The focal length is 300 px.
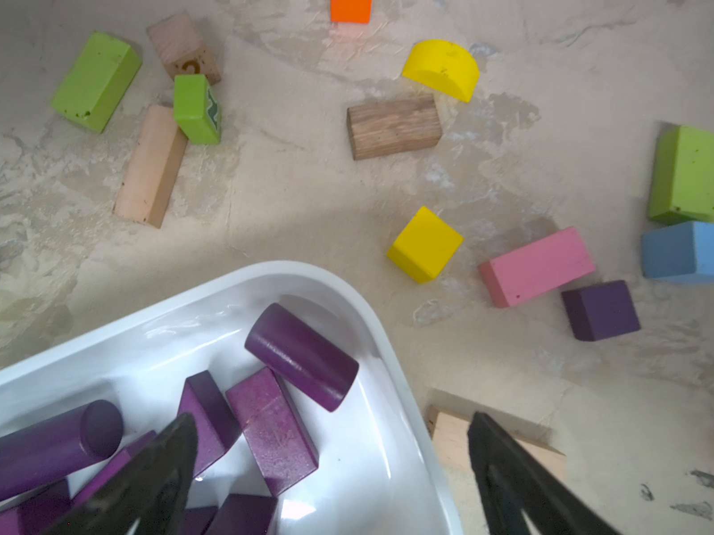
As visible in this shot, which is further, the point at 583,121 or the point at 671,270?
the point at 583,121

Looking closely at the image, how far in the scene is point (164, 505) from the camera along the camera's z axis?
77mm

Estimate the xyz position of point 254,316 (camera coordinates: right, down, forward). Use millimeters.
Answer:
(-68, 30, 193)

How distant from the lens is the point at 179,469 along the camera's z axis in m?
0.083

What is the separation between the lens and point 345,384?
0.539ft

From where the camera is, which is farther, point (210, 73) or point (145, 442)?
point (210, 73)

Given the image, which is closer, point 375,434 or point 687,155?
point 375,434

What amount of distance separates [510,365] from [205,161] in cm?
24.4

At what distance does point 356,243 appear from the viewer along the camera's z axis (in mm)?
207

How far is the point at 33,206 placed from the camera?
0.630 feet

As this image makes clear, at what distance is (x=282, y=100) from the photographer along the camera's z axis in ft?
0.718

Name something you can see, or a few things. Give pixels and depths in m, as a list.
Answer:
- pink bar (536, 265): 0.199 m
- pale wood block (450, 438): 0.179 m
- dark cube (600, 311): 0.198 m
- purple cylinder (301, 356): 0.164 m

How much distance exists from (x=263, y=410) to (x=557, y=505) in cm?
14.5

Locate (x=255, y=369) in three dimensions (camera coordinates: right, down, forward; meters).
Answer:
(-0.066, 0.061, 0.189)

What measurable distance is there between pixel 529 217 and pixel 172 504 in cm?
24.0

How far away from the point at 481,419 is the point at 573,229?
0.537 feet

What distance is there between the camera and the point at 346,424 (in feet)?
0.617

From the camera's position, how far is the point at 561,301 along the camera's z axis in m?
0.213
